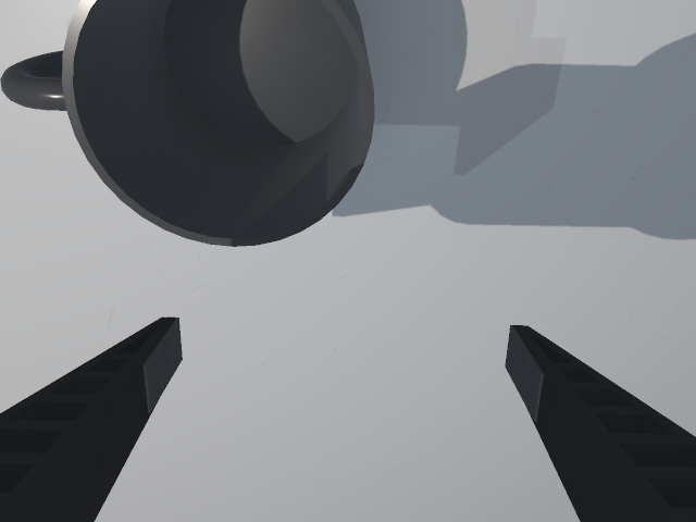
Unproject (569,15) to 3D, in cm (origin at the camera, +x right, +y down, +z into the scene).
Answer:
(9.5, -10.6, 23.6)

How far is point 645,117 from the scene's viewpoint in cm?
25.9

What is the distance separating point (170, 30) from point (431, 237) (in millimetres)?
158

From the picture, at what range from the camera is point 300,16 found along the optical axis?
23.2 cm

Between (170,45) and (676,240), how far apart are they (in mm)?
272

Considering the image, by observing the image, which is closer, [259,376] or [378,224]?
[378,224]

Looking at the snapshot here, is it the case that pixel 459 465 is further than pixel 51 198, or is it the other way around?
pixel 459 465

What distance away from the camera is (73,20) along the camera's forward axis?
0.148 metres

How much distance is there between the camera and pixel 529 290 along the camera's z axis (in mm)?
309

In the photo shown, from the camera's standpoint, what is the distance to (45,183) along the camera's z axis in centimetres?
27.5

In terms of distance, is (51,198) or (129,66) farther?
(51,198)

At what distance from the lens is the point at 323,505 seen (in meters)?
0.406

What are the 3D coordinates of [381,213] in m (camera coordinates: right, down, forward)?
(0.017, -0.024, 0.284)

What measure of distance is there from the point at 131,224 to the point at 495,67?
19.6cm

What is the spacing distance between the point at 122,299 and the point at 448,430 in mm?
222

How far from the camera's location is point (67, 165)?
0.886ft

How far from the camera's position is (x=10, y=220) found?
0.285 m
